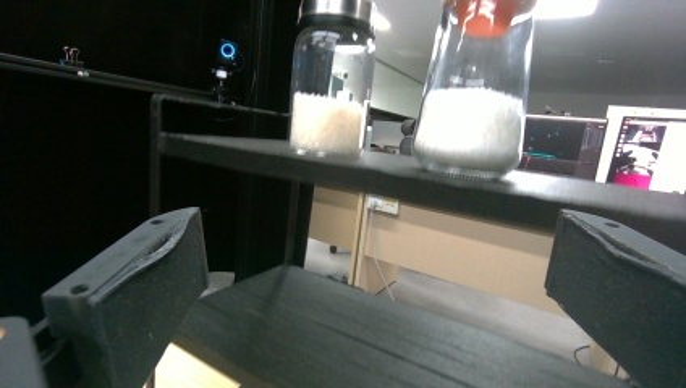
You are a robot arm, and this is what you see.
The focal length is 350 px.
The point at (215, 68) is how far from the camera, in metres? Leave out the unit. 1.464
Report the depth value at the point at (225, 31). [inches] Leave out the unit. 57.4
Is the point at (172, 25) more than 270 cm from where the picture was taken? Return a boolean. false
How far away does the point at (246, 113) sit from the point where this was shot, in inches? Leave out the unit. 60.0
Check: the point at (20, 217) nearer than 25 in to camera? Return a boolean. false
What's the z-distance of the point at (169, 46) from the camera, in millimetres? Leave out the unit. 1325
